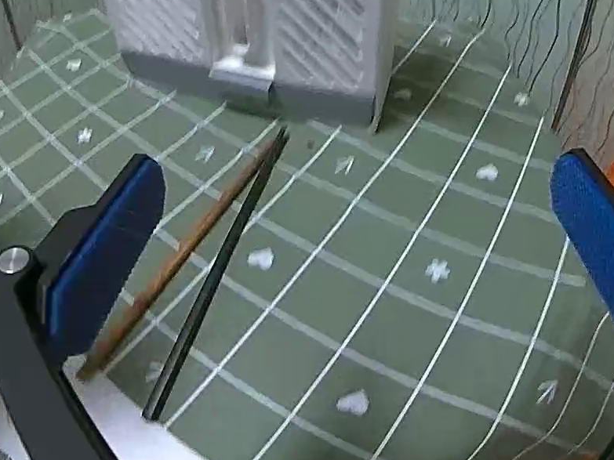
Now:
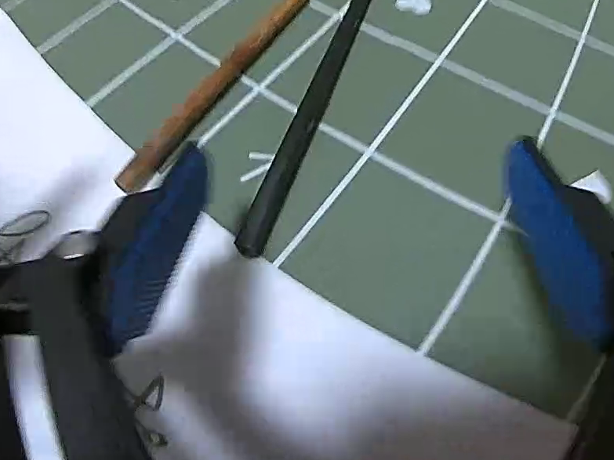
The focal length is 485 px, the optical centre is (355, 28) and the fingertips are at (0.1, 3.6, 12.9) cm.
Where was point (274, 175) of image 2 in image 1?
[163, 377]
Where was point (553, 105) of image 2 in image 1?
[343, 343]
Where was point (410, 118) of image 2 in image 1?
[243, 351]
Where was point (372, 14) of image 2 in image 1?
[230, 268]
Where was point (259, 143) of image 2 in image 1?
[155, 357]
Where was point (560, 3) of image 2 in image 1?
[374, 253]
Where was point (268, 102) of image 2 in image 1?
[160, 332]
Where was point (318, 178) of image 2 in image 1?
[189, 381]
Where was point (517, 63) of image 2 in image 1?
[325, 310]
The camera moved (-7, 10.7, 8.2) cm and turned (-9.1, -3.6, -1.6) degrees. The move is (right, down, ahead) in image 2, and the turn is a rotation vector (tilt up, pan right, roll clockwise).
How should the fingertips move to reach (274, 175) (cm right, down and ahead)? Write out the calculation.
Same point in image 1: (163, 377)
Lens distortion: too large to triangulate
Estimated depth: about 14.7 cm
Right of the camera: about -2.5 cm
Down from the camera: about 4.7 cm
From the fingertips = (right, down, depth) - fingertips = (-2.5, 4.7, 14.7) - (0.1, 3.6, 12.9) = (-2.6, 1.1, 1.8) cm
Would closing now pinch that exact spot? maybe
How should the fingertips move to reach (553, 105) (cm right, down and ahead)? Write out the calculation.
Same point in image 1: (343, 343)
Lens distortion: too large to triangulate
Estimated depth: about 16.9 cm
Right of the camera: about 7.4 cm
Down from the camera: about 2.9 cm
From the fingertips = (right, down, depth) - fingertips = (7.4, 2.9, 16.9) - (0.1, 3.6, 12.9) = (7.3, -0.7, 4.0) cm
Would closing now pinch that exact spot? no
